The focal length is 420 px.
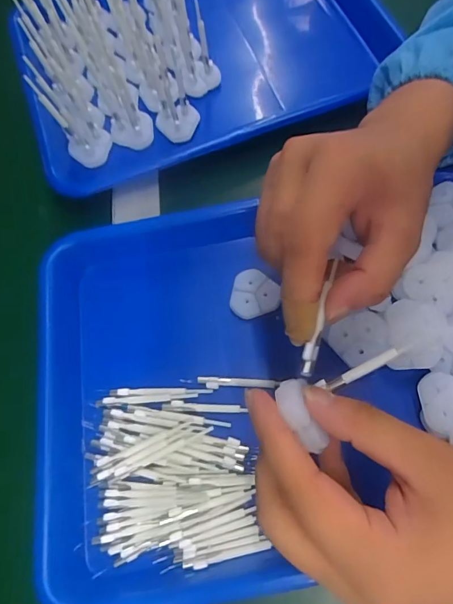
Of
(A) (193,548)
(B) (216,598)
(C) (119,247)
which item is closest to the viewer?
(B) (216,598)

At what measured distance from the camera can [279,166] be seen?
21.9 centimetres

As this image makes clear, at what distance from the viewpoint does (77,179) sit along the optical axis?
1.161 ft

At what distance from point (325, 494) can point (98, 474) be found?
0.160 m

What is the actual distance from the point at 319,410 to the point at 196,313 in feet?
0.555

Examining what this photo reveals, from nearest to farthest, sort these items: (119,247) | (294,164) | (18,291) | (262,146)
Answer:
1. (294,164)
2. (119,247)
3. (262,146)
4. (18,291)

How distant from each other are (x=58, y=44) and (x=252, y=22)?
0.618 ft

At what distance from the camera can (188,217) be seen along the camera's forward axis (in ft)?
1.050

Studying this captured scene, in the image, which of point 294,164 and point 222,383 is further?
point 222,383

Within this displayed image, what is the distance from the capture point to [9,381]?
77.9cm

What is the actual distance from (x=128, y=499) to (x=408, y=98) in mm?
307

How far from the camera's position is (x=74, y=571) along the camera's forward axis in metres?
0.253

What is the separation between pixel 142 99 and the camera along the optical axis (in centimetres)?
39.1

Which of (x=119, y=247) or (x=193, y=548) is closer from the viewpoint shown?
(x=193, y=548)

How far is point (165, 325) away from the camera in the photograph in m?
0.339

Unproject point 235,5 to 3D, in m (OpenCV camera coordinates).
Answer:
(0.010, -0.309, 0.436)

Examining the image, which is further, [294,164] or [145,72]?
[145,72]

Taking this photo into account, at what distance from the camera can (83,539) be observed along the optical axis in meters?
0.264

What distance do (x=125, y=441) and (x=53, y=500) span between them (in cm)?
5.7

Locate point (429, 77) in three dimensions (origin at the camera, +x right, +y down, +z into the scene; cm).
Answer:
(13.0, -14.4, 26.0)

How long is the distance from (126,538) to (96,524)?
23mm

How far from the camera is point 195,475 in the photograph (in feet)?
0.880

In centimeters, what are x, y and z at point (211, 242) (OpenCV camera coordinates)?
(-1.1, -4.7, 33.2)
